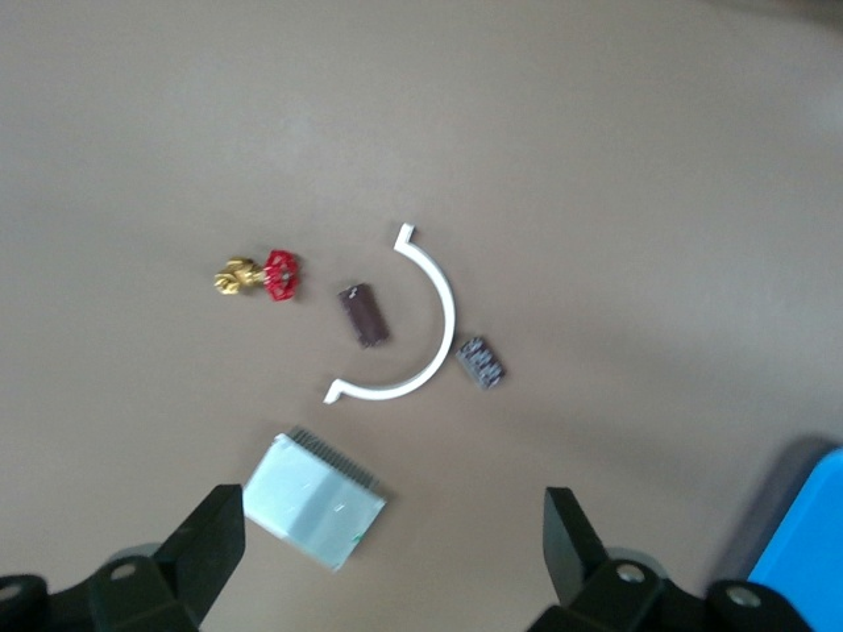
Operator: The grey box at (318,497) within 20 cm of the fingers' ends?
Robot: No
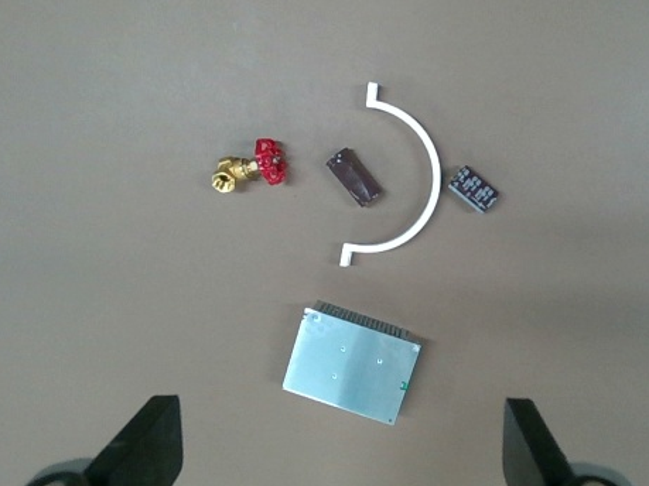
Operator: The box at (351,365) within 95 cm of the fingers' ends?
Robot: Yes
